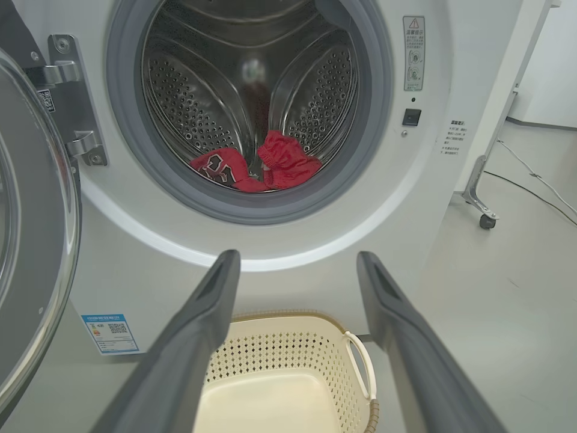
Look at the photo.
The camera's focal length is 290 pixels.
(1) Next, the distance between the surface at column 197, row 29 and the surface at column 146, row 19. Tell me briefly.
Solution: roughly 35.0 cm
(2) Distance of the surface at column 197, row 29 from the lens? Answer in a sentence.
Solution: It's 59.4 cm away.
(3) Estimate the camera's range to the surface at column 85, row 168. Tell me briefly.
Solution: Depth: 35.8 cm.
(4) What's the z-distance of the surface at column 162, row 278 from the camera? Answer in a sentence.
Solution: I'd say 43.5 cm.
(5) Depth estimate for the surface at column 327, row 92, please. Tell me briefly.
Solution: About 64.8 cm.
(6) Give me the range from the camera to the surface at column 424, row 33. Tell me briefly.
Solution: 32.3 cm.
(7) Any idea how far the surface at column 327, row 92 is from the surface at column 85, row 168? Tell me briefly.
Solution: Estimated: 48.8 cm.
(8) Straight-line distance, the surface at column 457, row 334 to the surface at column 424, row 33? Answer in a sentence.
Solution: It's about 62.2 cm.
